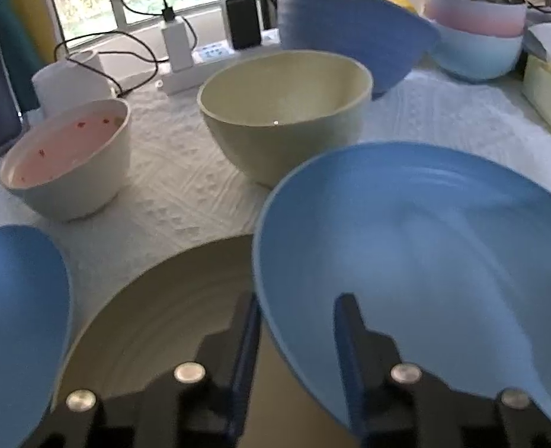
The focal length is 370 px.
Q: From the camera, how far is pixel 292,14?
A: 26.8 cm
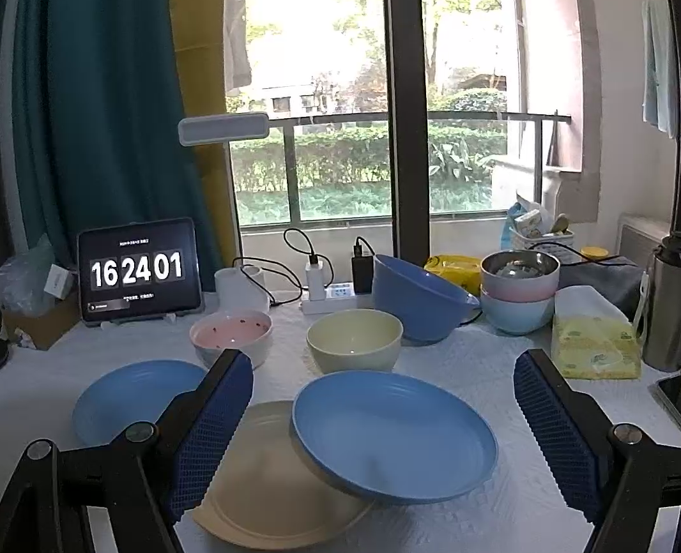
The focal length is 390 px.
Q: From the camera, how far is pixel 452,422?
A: 37.9 cm
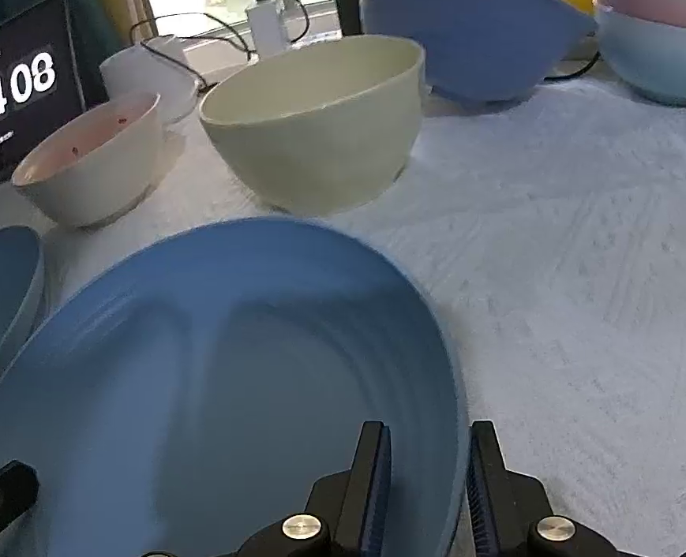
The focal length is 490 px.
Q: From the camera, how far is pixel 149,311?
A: 20.2 cm
